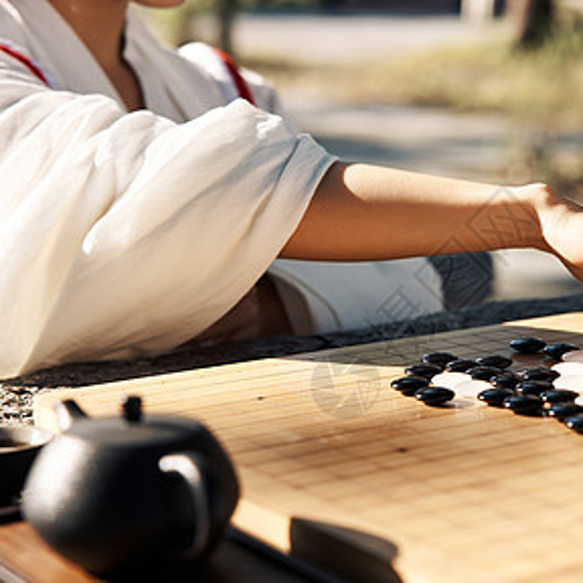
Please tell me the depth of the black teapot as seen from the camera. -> 84.4 centimetres
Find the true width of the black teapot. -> 9.5 centimetres
